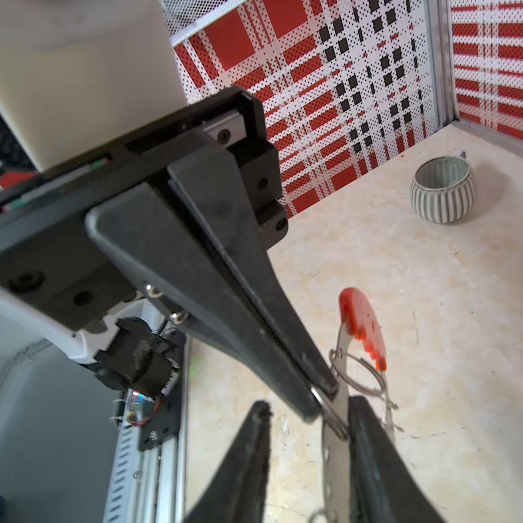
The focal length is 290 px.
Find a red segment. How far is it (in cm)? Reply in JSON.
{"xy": [225, 33], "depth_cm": 53.4}
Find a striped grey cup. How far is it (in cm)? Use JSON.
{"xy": [443, 189], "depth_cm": 45.2}
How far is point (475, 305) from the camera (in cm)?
40.2
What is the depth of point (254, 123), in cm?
12.5
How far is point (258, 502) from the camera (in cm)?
8.5
